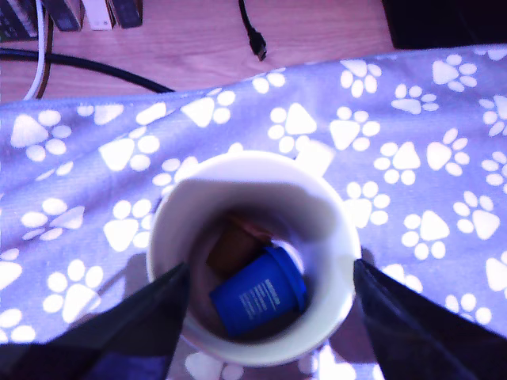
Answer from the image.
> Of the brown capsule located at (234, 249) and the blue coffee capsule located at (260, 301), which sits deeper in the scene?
The brown capsule.
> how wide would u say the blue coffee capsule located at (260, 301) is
29mm.
